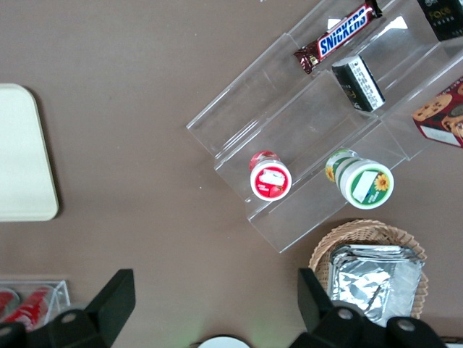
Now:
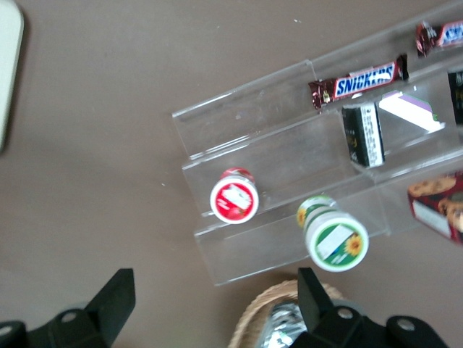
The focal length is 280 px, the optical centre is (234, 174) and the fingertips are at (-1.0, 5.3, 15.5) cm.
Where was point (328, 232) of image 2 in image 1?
[357, 180]
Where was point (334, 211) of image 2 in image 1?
[357, 161]
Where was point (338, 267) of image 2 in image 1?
[375, 204]
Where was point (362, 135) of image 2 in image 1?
[358, 86]
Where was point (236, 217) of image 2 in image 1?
[277, 194]
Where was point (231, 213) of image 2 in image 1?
[272, 192]
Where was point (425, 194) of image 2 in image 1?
[428, 116]
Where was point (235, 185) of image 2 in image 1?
[267, 169]
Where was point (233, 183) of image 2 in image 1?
[264, 168]
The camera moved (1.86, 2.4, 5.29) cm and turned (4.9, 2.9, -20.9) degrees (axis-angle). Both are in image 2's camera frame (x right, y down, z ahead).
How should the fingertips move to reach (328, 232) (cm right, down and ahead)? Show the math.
Match in image 1: (357, 180)
Lens distortion: small
Without the rotation = (357, 180) rotated by (-4.9, -2.9, 20.9) degrees = (328, 244)
Shift in y = 244 - 232 = 12 px
Pixels from centre = 244 - 174 = 70 px
Depth = (focal length * move down - pixels from centre * move ahead) / shift = (280 * 2.4 - 70 * 5.29) / 12 = (672 - 370.3) / 12 = 301.7 / 12 = 25.1 cm
Right of the camera = (x - centre x) * depth / focal length = (328 - 234) * 25.1 / 280 = 8.4 cm
Down from the camera = (y - centre y) * depth / focal length = (232 - 174) * 25.1 / 280 = 5.2 cm
From the fingertips = (right, down, depth) - fingertips = (8.4, 5.2, 25.1) - (-1.0, 5.3, 15.5) = (9.4, -0.1, 9.6) cm
If I closed now, would that point be between the fingertips? no
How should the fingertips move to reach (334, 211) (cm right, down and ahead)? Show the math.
Match in image 1: (357, 161)
Lens distortion: small
Without the rotation = (357, 161) rotated by (-4.9, -2.9, 20.9) degrees = (334, 226)
Shift in y = 226 - 211 = 15 px
Pixels from centre = 226 - 174 = 52 px
Depth = (focal length * move down - pixels from centre * move ahead) / shift = (280 * 2.4 - 52 * 5.29) / 15 = (672 - 275.08) / 15 = 396.92 / 15 = 26.5 cm
Right of the camera = (x - centre x) * depth / focal length = (334 - 234) * 26.5 / 280 = 9.5 cm
Down from the camera = (y - centre y) * depth / focal length = (211 - 174) * 26.5 / 280 = 3.5 cm
From the fingertips = (right, down, depth) - fingertips = (9.5, 3.5, 26.5) - (-1.0, 5.3, 15.5) = (10.5, -1.8, 11.0) cm
If I closed now, would that point be between the fingertips? no
